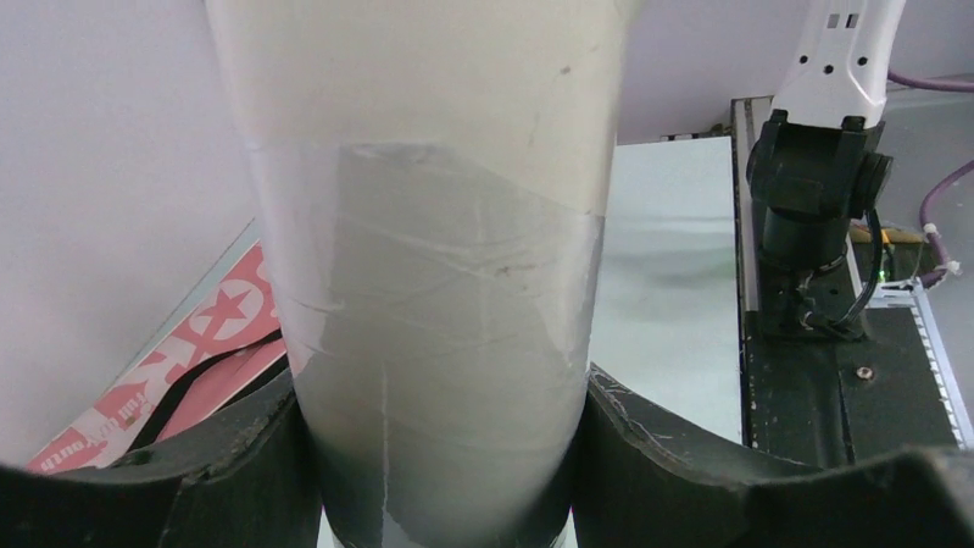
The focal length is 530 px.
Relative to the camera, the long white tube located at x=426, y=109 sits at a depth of 59 mm.
